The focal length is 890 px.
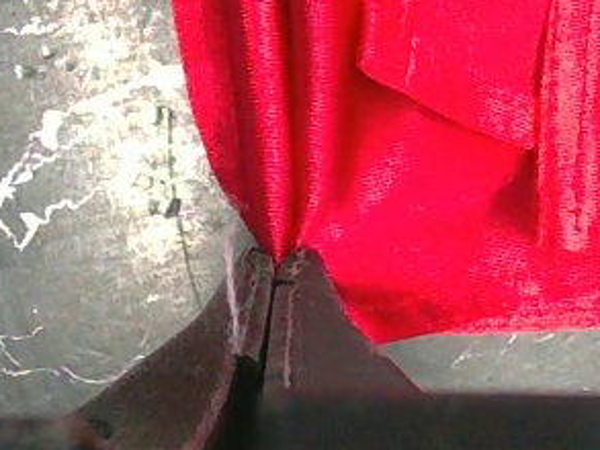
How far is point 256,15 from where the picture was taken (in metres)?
0.150

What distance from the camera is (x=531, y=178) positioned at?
0.168 metres

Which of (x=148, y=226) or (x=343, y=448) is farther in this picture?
(x=148, y=226)

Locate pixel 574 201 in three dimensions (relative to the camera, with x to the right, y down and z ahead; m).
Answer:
(0.053, -0.005, 0.169)

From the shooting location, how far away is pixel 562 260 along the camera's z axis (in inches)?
6.81

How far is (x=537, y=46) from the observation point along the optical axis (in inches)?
6.46

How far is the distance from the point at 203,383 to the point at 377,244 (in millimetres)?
83

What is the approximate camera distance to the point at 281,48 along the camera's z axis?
152 millimetres

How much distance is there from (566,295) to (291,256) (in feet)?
0.215

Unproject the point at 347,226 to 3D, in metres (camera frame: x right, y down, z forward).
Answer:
(0.009, 0.000, 0.164)

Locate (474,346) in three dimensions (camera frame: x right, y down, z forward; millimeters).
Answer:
(37, 26, 190)

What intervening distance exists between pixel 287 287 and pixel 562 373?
0.093 meters

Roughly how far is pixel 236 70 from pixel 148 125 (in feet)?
0.106

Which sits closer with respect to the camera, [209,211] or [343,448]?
[343,448]

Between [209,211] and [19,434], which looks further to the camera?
[209,211]

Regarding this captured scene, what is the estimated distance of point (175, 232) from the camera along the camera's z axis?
18.6 centimetres

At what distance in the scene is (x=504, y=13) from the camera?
162 mm

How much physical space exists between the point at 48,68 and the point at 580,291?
0.377ft

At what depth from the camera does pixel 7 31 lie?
0.175 meters

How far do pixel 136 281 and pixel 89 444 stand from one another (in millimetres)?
152

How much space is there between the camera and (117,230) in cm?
18.6
